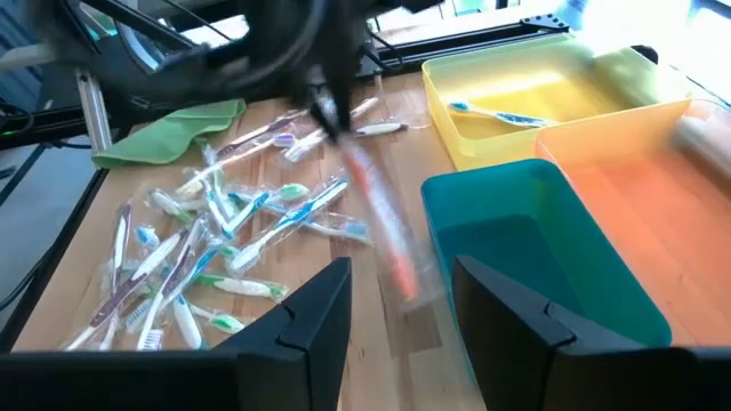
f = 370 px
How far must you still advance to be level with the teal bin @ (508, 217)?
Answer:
around 0.256 m
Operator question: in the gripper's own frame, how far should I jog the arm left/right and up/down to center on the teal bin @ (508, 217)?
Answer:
0.128 m to the right; 0.090 m down
